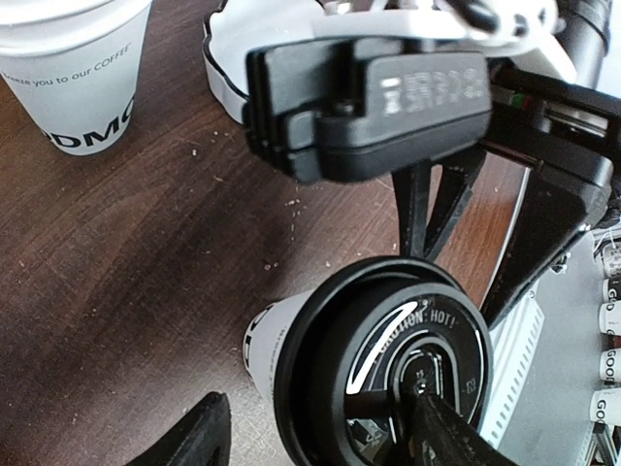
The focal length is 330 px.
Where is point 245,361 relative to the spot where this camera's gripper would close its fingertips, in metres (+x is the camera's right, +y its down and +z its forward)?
(-0.045, 0.018, 0.089)

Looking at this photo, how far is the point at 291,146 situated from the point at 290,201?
0.18m

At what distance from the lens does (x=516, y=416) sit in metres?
0.29

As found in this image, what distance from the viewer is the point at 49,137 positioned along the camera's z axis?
0.457ft

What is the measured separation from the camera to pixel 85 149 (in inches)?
6.21

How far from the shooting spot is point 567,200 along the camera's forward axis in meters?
0.08

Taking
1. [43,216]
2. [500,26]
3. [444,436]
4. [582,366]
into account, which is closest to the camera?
[500,26]

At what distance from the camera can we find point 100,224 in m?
0.16

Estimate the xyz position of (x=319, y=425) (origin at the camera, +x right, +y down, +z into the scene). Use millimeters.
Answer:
(0, 51, 81)

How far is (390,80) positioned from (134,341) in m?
0.18

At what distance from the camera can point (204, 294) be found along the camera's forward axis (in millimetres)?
186

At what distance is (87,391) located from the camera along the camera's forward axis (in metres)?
0.14

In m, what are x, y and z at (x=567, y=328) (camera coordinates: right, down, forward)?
(0.381, 0.132, 0.391)

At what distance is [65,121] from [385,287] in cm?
16.6

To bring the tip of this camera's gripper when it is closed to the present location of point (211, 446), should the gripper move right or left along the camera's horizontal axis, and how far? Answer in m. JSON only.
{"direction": "left", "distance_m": 0.033}

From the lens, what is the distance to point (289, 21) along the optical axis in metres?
0.23

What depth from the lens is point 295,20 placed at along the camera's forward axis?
0.770 ft

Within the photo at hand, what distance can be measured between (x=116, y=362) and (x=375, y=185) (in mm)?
227

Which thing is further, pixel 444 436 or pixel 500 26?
pixel 444 436

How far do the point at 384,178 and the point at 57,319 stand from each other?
262 mm

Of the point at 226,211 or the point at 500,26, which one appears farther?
the point at 226,211

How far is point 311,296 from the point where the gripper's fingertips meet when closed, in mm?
37

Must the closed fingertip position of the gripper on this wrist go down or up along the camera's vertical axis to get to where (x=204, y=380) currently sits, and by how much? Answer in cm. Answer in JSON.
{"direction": "down", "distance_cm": 2.9}

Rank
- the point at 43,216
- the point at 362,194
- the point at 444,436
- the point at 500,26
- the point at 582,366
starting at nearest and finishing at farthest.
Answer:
the point at 500,26 < the point at 444,436 < the point at 43,216 < the point at 362,194 < the point at 582,366

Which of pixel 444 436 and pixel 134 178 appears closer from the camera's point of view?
pixel 444 436

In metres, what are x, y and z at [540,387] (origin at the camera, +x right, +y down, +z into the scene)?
(0.289, 0.189, 0.329)

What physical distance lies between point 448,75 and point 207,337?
181 mm
